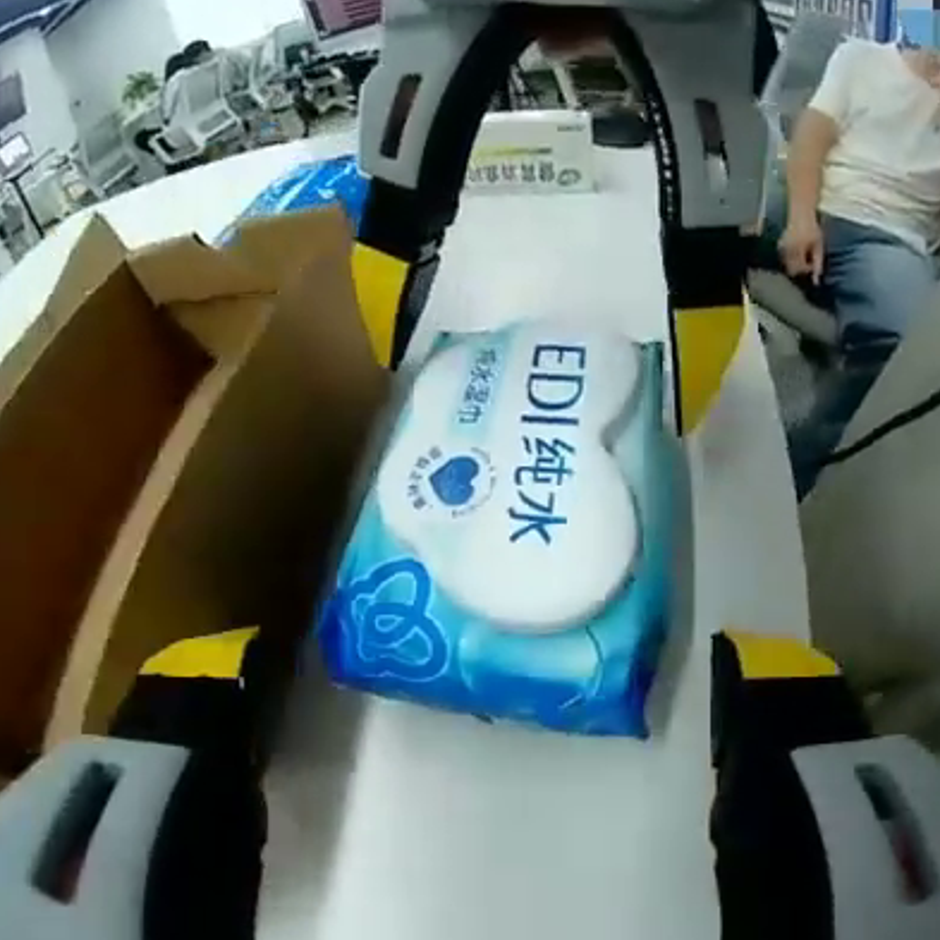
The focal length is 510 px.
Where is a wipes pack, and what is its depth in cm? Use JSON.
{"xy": [503, 587], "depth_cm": 12.1}
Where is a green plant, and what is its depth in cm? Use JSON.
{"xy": [142, 84], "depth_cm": 267.3}
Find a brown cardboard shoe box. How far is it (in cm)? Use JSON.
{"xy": [135, 491], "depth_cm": 23.0}
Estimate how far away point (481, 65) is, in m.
0.119
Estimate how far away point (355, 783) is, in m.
0.135
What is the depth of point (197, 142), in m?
2.478
